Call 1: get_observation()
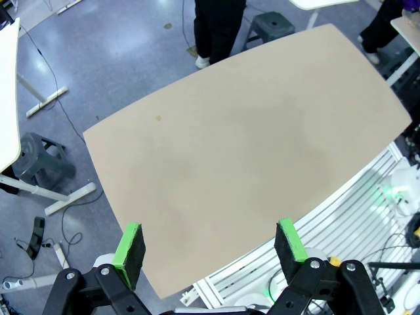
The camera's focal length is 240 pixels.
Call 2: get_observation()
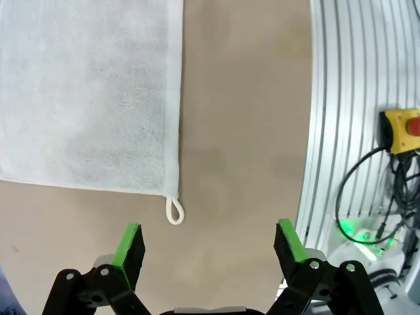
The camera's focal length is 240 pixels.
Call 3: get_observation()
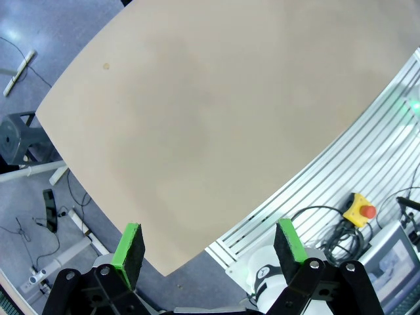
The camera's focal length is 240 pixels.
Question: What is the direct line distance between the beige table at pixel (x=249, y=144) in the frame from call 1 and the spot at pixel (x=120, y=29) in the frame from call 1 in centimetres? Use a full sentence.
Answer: The direct distance between the beige table at pixel (x=249, y=144) in the frame from call 1 and the spot at pixel (x=120, y=29) in the frame from call 1 works out to 211.6 cm.

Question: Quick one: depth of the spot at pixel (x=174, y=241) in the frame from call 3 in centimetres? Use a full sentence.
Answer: The spot at pixel (x=174, y=241) in the frame from call 3 has a depth from the camera of 55.3 cm.

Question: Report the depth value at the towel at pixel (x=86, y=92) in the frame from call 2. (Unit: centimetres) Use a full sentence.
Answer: The distance from the camera to the towel at pixel (x=86, y=92) in the frame from call 2 is 25.9 cm.

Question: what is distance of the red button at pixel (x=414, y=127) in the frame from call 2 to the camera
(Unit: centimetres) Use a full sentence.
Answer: The red button at pixel (x=414, y=127) in the frame from call 2 sits 29.8 cm from the camera.

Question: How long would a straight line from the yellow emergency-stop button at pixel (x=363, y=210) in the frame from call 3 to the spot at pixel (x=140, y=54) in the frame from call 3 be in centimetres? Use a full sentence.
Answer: The direct distance between the yellow emergency-stop button at pixel (x=363, y=210) in the frame from call 3 and the spot at pixel (x=140, y=54) in the frame from call 3 works out to 71.4 cm.

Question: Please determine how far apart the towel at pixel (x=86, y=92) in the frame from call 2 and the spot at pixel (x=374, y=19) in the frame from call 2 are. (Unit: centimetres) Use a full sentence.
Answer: The distance separating the towel at pixel (x=86, y=92) in the frame from call 2 and the spot at pixel (x=374, y=19) in the frame from call 2 is roughly 52.4 cm.

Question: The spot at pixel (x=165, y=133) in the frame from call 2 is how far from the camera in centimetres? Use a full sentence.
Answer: In camera coordinates, the spot at pixel (x=165, y=133) in the frame from call 2 has a depth of 26.8 cm.

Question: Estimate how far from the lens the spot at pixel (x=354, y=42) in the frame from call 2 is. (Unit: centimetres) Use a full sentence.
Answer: The spot at pixel (x=354, y=42) in the frame from call 2 has a depth from the camera of 34.6 cm.

